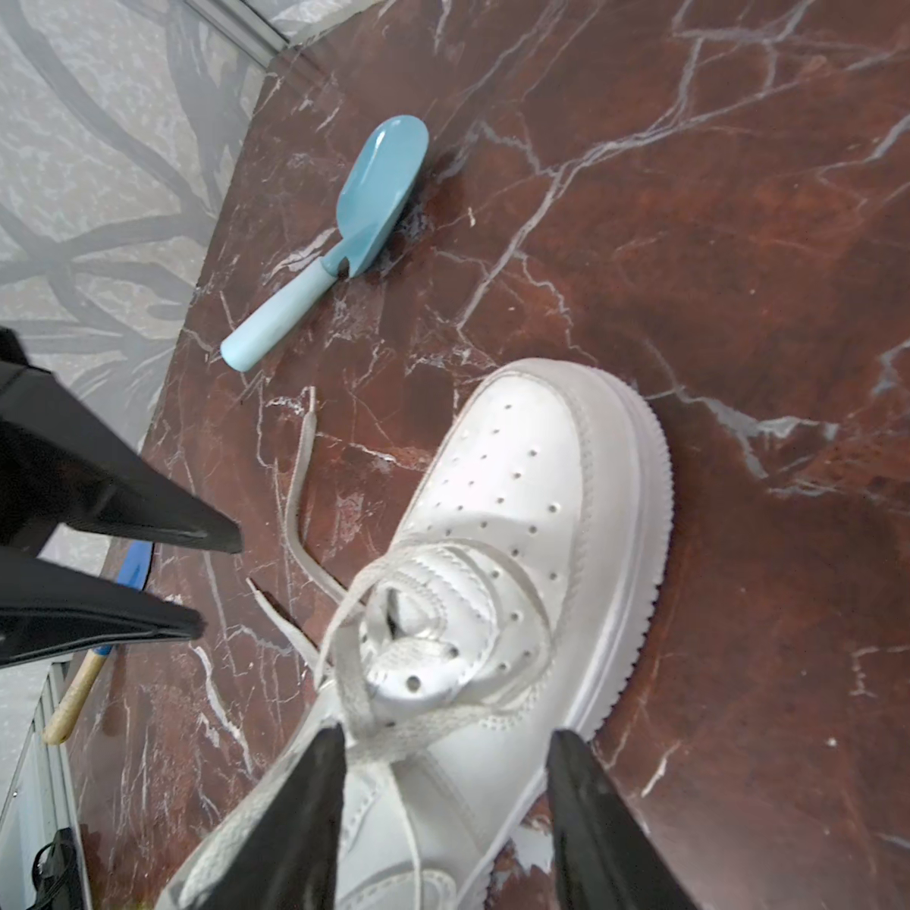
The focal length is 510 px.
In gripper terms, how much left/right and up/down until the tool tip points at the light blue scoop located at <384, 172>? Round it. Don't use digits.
Left one inch, then up four inches.
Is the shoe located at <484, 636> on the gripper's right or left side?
Right.
